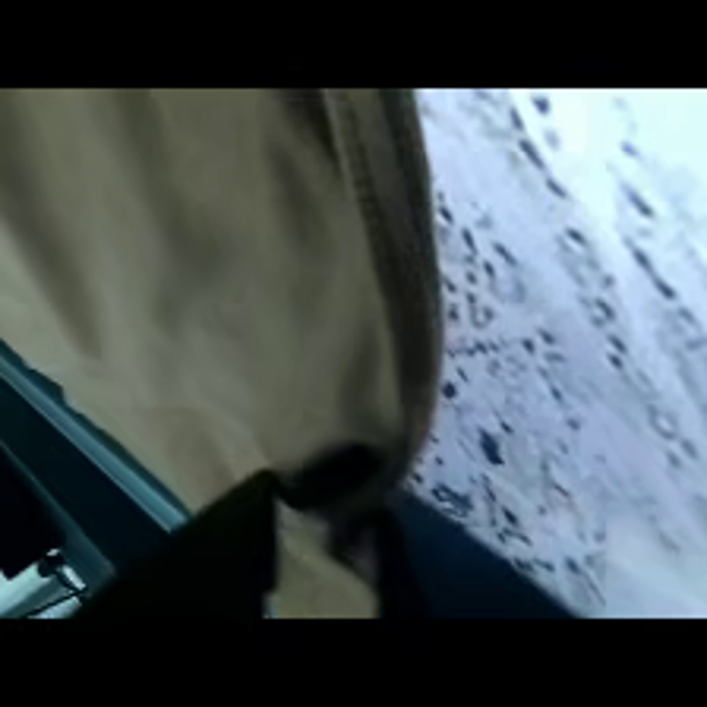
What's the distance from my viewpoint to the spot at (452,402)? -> 8.5 in
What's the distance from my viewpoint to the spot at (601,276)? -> 6.2 in
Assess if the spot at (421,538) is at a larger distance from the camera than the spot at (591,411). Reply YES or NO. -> NO
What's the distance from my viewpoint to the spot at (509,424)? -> 7.9 in
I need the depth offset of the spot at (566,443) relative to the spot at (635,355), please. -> 1.1 in
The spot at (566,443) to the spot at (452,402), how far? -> 1.5 in
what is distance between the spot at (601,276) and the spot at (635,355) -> 0.8 in
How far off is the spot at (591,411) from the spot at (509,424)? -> 1.1 in
